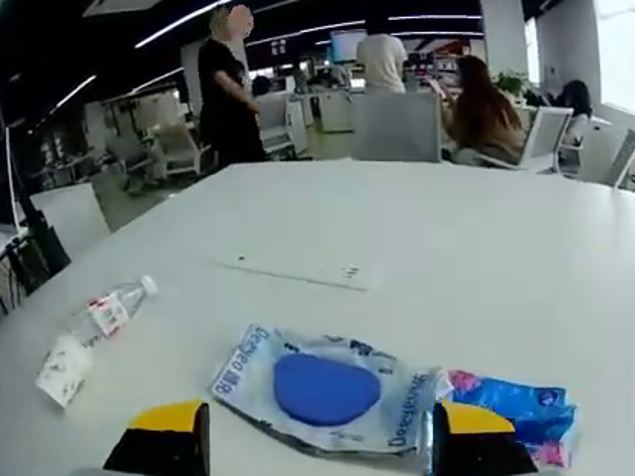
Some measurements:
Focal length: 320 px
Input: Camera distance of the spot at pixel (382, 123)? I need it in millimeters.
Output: 1574 millimeters.
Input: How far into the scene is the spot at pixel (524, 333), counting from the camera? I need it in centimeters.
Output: 30.8 centimeters.
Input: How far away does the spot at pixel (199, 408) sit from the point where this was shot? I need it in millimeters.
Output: 92 millimeters.
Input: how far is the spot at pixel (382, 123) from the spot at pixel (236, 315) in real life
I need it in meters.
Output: 1.425 meters.
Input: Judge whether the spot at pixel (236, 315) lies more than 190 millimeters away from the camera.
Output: Yes.
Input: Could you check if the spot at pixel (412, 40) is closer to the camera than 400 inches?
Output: Yes.
